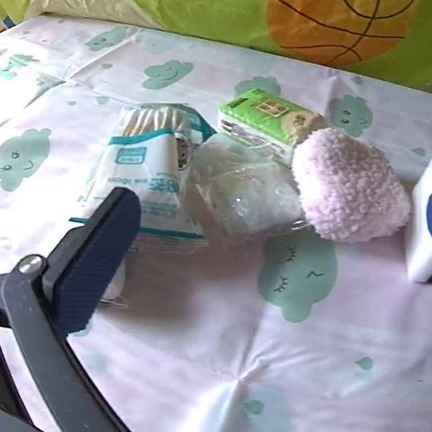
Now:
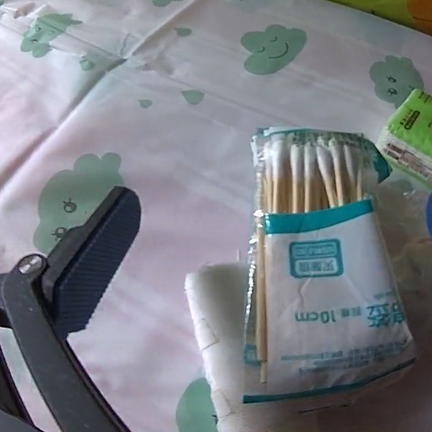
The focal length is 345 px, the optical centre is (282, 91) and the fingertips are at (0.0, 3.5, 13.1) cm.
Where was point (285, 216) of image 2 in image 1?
[122, 137]
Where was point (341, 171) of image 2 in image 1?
[166, 121]
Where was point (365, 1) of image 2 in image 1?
[241, 38]
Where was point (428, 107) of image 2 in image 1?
[257, 96]
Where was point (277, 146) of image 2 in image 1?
[134, 110]
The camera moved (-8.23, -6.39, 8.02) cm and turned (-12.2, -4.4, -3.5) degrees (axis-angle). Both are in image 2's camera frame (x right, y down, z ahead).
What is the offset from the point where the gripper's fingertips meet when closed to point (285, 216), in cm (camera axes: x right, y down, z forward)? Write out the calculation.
Same point in image 1: (122, 137)
Lens distortion: large, but it mostly cancels out here
Without the rotation = (122, 137) rotated by (12.2, 4.4, 3.5) degrees = (153, 54)
Parallax in y = 54 - 216 = -162 px
Pixels from centre = 54 - 91 = -37 px
Depth = (focal length * move down - pixels from centre * move ahead) / parallax = (345 * (-6.39) - (-37) * 8.02) / (-162) = (-2204.55 - (-296.74)) / (-162) = -1907.81 / (-162) = 11.8 cm
Right of the camera ~ 0.1 cm
Down from the camera ~ 4.4 cm
Offset = (right, down, depth) - fingertips = (0.1, 4.4, 11.8) - (0.0, 3.5, 13.1) = (0.1, 0.9, -1.3) cm
Is that point where the fingertips would close? yes
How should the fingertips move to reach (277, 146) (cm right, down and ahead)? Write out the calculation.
Same point in image 1: (134, 110)
Lens distortion: large, but it mostly cancels out here
Without the rotation = (134, 110) rotated by (12.2, 4.4, 3.5) degrees = (164, 28)
Parallax in y = 28 - 146 = -118 px
Pixels from centre = 28 - 91 = -63 px
Depth = (focal length * move down - pixels from centre * move ahead) / parallax = (345 * (-6.39) - (-63) * 8.02) / (-118) = (-2204.55 - (-505.26)) / (-118) = -1699.29 / (-118) = 14.4 cm
Right of the camera = (x - centre x) * depth / focal length = (277 - 282) * 14.4 / 345 = -0.2 cm
Down from the camera = (y - centre y) * depth / focal length = (146 - 91) * 14.4 / 345 = 2.3 cm
Offset = (right, down, depth) - fingertips = (-0.2, 2.3, 14.4) - (0.0, 3.5, 13.1) = (-0.2, -1.2, 1.3) cm
Is that point where the fingertips would close? no
